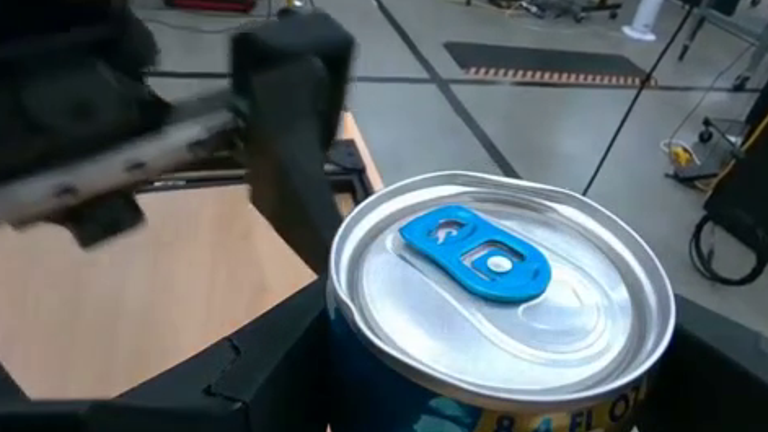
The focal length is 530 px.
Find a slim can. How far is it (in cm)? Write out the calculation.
Location: (503, 300)
Endpoints: (331, 330), (672, 330)
Size in pixels = 672 − 331 = 341 px
Actual size ≈ 5.1 cm
Distance from the camera = focal length × actual size / size in pixels = 530 × 5.1 / 341 = 7.9 cm
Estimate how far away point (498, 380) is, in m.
0.070
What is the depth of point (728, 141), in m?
2.579
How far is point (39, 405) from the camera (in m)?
0.036
